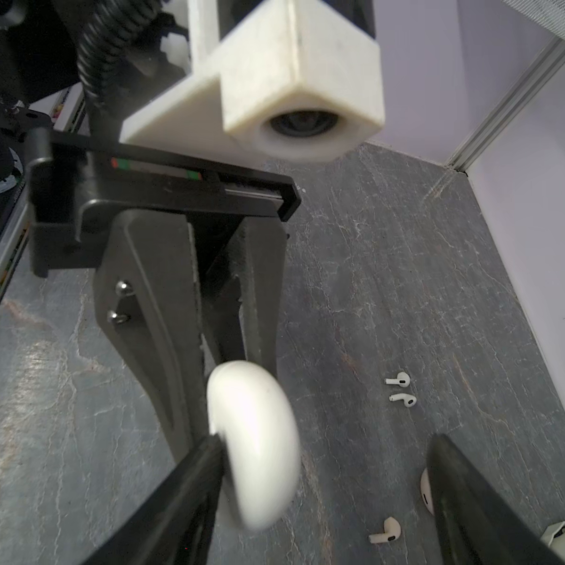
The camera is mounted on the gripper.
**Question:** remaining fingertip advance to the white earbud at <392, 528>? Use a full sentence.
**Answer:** For the fingertips to be even with the white earbud at <392, 528>, the arm must advance 106 millimeters.

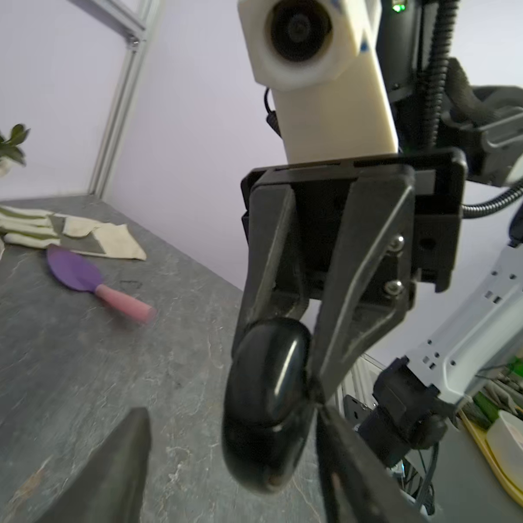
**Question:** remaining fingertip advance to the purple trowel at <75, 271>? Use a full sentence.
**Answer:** For the fingertips to be even with the purple trowel at <75, 271>, the arm must advance 351 millimeters.

